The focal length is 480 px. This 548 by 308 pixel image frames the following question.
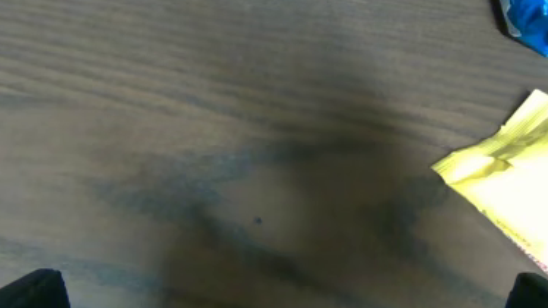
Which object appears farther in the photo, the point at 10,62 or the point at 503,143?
the point at 10,62

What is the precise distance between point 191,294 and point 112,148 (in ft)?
0.237

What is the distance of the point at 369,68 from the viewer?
0.229 metres

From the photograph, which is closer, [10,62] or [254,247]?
[254,247]

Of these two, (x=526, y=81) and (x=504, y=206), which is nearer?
(x=504, y=206)

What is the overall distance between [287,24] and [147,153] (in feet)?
0.307

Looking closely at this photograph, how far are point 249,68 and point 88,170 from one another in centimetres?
8.6

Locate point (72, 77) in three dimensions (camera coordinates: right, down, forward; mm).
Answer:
(-95, -36, 224)

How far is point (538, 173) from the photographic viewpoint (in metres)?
0.182

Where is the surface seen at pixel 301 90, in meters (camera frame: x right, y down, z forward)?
(0.013, -0.030, 0.224)

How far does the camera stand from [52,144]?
0.697 feet

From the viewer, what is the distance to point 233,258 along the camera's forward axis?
0.197m

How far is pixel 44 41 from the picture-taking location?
230 mm

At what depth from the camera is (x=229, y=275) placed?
0.195m

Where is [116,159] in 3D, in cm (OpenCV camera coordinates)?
(-6.9, 0.2, 21.1)

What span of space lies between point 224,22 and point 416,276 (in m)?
0.148

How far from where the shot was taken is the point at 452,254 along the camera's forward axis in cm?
19.9

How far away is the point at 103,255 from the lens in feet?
0.646

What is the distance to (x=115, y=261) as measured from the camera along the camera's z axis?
196 millimetres

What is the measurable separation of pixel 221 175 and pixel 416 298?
0.312ft

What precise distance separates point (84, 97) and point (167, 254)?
3.30 inches
